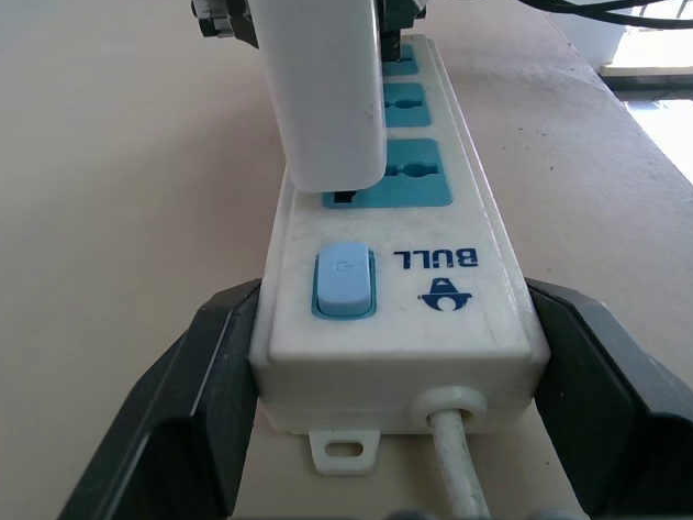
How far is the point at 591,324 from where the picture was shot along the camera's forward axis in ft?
0.234

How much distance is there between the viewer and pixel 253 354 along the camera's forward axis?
0.080 metres

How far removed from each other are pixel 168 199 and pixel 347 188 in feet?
0.279

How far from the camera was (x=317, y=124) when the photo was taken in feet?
0.287

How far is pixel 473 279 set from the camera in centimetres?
8.9

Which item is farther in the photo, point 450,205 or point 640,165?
point 640,165

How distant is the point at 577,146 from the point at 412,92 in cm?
7.3

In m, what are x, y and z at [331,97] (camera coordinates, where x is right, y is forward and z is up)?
(-0.003, 0.082, 0.031)

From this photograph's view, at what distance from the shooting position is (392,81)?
0.523 ft

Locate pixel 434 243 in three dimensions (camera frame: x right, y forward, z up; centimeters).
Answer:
(2.0, 9.7, 0.4)

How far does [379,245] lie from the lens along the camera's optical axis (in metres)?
0.098

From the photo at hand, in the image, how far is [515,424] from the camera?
9.4cm

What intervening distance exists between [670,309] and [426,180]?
0.076 meters

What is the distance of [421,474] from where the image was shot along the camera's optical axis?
0.091 meters

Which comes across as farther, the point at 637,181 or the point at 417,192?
the point at 637,181

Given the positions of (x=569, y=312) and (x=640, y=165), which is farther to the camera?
(x=640, y=165)

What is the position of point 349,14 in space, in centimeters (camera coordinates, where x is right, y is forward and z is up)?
(0.1, 7.2, 4.1)

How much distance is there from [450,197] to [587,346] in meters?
0.051

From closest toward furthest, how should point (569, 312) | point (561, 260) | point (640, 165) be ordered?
point (569, 312) < point (561, 260) < point (640, 165)

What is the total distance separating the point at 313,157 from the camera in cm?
9.5

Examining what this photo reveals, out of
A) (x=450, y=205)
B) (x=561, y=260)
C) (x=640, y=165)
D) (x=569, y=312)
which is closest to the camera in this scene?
(x=569, y=312)

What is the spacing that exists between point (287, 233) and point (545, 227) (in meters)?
0.088

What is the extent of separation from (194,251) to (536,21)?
25.6 cm
